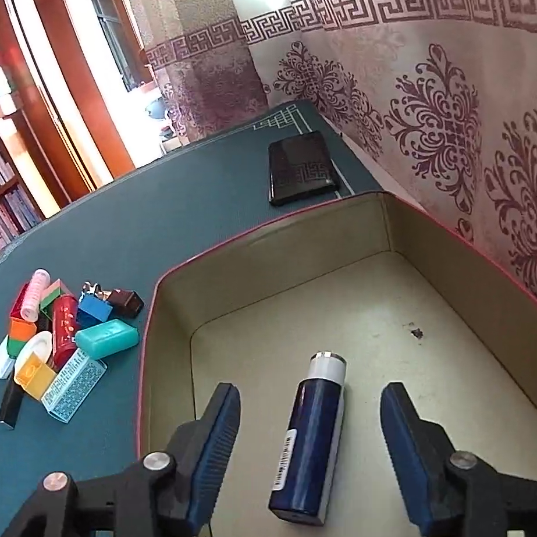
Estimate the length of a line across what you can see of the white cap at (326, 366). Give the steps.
True span ≈ 1.8 cm
Opposite edges: (309, 363), (345, 370)
Apparent span = √((345 - 309)² + (370 - 363)²) = 37 px
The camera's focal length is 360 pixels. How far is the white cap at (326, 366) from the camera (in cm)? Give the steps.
Depth = focal length · true span / apparent span = 360 · 1.8 / 37 = 17.5 cm
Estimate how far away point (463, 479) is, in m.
0.06
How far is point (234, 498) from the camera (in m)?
0.16
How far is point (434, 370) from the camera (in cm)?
18.9
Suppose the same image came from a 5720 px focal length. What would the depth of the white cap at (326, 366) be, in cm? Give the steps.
Depth = focal length · true span / apparent span = 5720 · 1.8 / 37 = 278.3 cm
